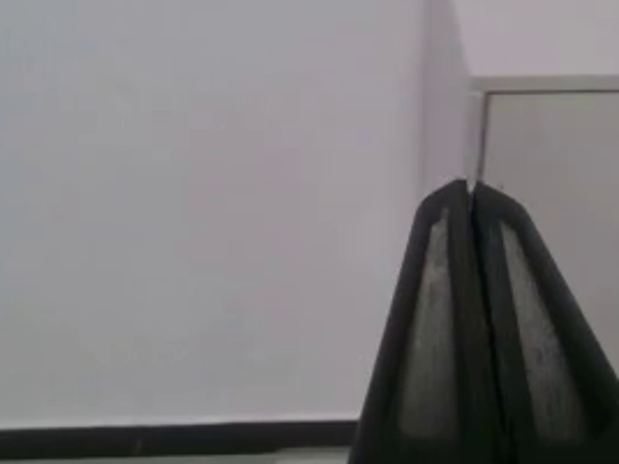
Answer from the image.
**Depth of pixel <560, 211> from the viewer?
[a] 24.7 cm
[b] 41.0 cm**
b

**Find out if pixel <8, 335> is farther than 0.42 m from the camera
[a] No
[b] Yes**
b

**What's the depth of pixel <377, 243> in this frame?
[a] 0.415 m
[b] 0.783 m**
b

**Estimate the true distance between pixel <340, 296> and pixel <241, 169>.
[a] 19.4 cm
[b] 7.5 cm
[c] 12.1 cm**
a

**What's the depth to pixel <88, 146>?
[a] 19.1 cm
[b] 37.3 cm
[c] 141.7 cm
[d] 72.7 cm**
d

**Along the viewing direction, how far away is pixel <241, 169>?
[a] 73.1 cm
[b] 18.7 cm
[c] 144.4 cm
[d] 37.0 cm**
a

